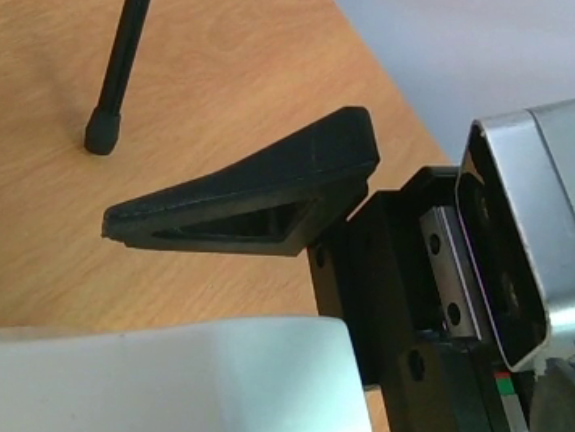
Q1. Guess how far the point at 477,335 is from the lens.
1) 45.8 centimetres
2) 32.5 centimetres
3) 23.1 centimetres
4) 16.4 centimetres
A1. 4

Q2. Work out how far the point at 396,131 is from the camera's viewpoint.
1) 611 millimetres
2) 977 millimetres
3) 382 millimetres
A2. 1

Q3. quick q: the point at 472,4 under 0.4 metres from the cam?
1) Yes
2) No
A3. 2

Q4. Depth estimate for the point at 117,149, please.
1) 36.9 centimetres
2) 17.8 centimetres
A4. 1

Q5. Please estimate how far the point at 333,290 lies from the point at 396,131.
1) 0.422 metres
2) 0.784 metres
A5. 1

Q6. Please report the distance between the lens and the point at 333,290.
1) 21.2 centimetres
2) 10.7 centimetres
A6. 1

